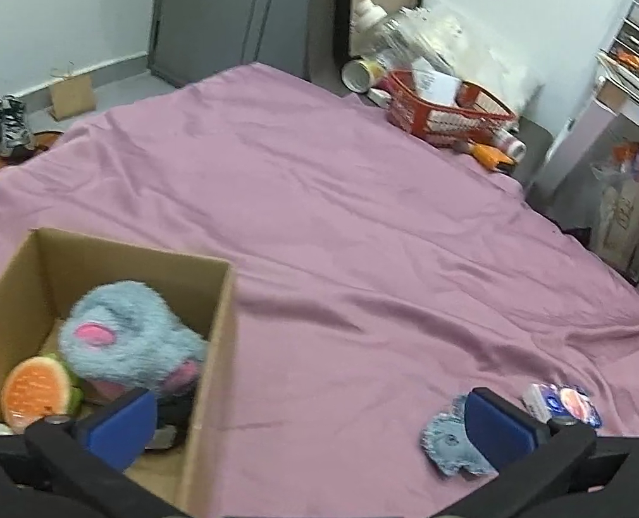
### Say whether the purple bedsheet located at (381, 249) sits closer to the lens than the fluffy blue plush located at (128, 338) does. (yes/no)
no

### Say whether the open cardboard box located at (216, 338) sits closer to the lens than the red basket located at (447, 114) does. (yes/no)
yes

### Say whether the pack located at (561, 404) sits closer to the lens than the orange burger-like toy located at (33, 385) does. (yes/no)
no

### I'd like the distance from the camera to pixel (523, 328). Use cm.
approx. 41.8 centimetres

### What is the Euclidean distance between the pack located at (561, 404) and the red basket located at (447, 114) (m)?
approx. 0.472 metres

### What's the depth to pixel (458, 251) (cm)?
approx. 50.0 centimetres

